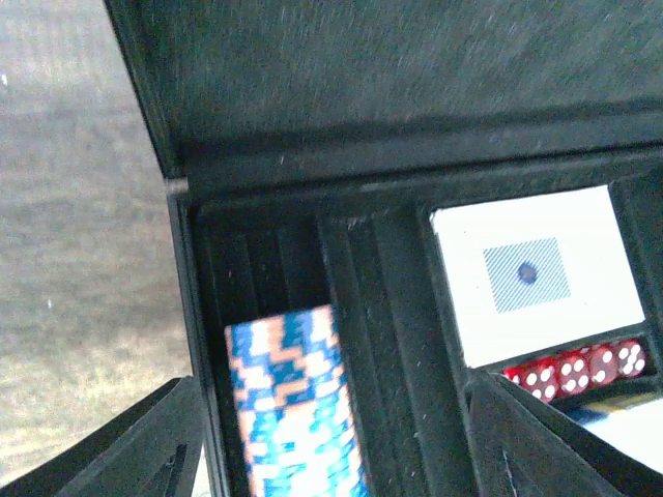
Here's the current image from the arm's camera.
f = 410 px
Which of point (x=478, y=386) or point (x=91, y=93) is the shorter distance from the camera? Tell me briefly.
Point (x=478, y=386) is closer.
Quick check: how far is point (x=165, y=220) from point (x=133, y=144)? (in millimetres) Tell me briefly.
I'd say 36 millimetres.
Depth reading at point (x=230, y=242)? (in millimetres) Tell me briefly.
That's 164 millimetres.
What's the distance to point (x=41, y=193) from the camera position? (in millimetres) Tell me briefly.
I'd estimate 161 millimetres.
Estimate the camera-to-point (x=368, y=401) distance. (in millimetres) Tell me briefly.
167 millimetres or so.
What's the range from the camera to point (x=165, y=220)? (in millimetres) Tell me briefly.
About 170 millimetres.
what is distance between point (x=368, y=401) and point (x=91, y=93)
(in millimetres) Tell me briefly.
I'd say 175 millimetres.
